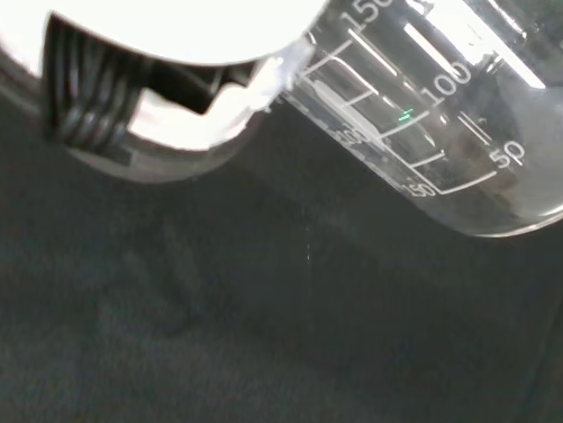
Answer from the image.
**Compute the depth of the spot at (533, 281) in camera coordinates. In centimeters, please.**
About 36.0 cm.

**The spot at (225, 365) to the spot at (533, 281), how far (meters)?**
About 0.176 m.

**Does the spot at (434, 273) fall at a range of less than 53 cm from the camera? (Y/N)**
Y.

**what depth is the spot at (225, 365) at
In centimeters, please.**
About 28.4 cm.

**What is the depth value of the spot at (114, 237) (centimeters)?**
About 26.1 cm.

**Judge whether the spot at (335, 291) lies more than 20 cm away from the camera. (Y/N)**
Y.

